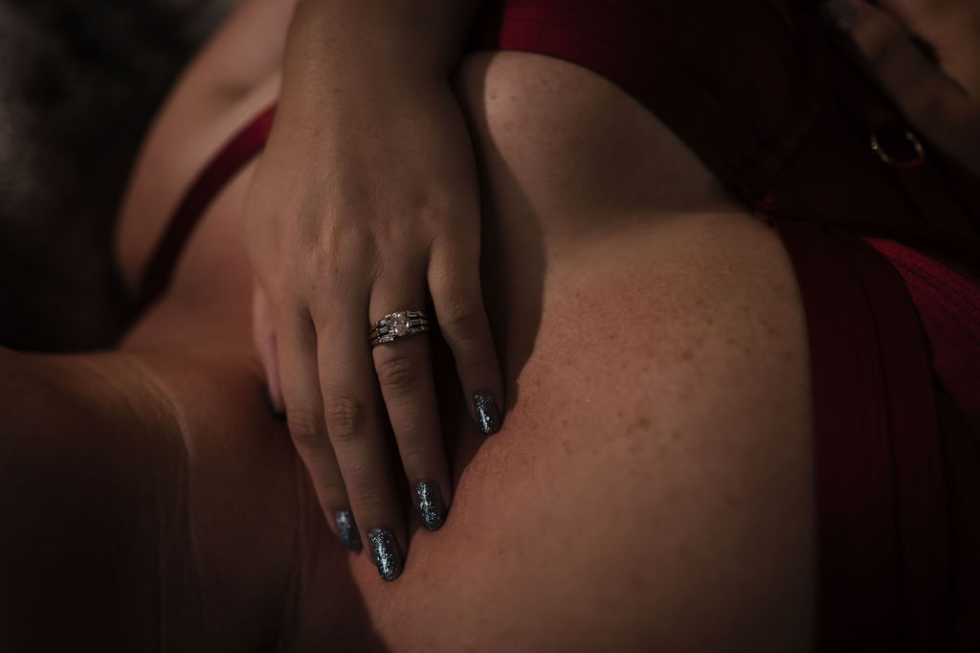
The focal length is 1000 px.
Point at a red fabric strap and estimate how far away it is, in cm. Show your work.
Pixel: (200, 203)
Edges: (139, 301), (269, 107)
Span in the image = √((269 − 139)² + (301 − 107)²) = 234 px
Real span ≈ 9.7 cm
Distance = focal length × real span ÷ span in the image = 1000 × 9.7 ÷ 234 = 41.5 cm
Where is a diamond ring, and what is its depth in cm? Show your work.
Pixel: (398, 326)
Edges: (367, 336), (427, 317)
Span in the image = √((427 − 367)² + (336 − 317)²) = 63 px
Real span ≈ 1.8 cm
Distance = focal length × real span ÷ span in the image = 1000 × 1.8 ÷ 63 = 28.6 cm
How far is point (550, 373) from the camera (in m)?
0.284
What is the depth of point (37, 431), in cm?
26.6
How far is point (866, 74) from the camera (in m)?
0.350
